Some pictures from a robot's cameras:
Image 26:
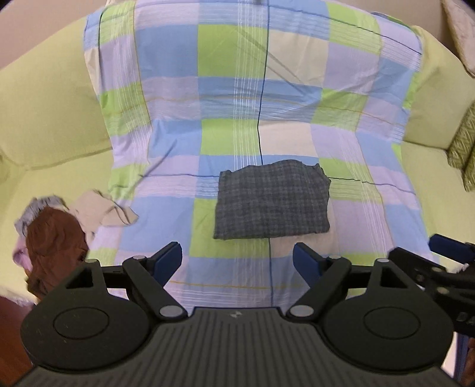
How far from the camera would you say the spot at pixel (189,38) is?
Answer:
Estimated at 437 millimetres.
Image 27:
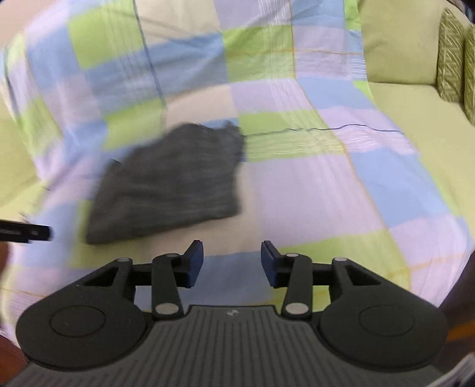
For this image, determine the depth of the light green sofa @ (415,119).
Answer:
431 millimetres or so.
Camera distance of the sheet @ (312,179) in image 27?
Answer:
Estimated at 312 millimetres.
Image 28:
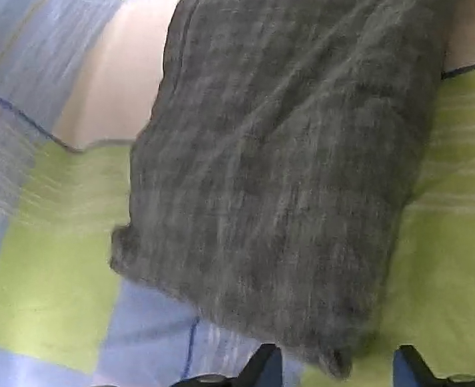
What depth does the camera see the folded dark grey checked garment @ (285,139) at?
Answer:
I'd say 234 millimetres.
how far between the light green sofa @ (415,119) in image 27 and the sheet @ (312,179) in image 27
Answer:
They're about 447 millimetres apart.
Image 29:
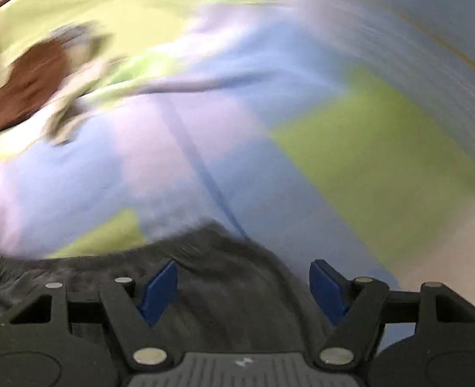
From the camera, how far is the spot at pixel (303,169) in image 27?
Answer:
It's about 327 millimetres away.
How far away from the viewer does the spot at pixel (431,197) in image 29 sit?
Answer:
Somewhere near 244 millimetres.
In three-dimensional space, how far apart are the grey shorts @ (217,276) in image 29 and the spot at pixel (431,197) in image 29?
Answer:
Roughly 195 millimetres.
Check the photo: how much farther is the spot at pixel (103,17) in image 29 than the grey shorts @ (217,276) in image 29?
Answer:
It's 490 millimetres farther away.
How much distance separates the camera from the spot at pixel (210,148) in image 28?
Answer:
Roughly 268 millimetres from the viewpoint.
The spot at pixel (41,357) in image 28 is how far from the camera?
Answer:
Around 350 millimetres.
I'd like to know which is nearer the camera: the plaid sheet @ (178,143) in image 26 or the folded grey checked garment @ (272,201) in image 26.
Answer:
Pretty sure it's the folded grey checked garment.
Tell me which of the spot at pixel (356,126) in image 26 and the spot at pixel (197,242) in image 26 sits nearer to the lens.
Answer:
The spot at pixel (197,242) in image 26 is closer to the camera.
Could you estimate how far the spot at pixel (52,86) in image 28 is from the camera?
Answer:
About 413 millimetres from the camera.
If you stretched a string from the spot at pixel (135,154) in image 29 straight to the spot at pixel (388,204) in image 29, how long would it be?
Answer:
Just about 248 millimetres.
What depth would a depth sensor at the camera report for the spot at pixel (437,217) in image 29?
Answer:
234 millimetres or so.
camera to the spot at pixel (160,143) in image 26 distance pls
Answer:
625 millimetres, roughly.
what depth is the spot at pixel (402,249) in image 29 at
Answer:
Its depth is about 227 millimetres.
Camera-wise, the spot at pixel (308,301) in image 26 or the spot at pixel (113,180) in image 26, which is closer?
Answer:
The spot at pixel (308,301) in image 26 is nearer the lens.
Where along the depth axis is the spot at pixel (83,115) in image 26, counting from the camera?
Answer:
It's 559 millimetres away.
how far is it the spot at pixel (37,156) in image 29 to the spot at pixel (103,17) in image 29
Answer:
roughly 569 millimetres
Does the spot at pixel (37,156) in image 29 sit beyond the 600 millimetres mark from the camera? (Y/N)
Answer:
N
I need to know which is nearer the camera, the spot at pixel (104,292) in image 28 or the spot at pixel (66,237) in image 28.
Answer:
The spot at pixel (104,292) in image 28.
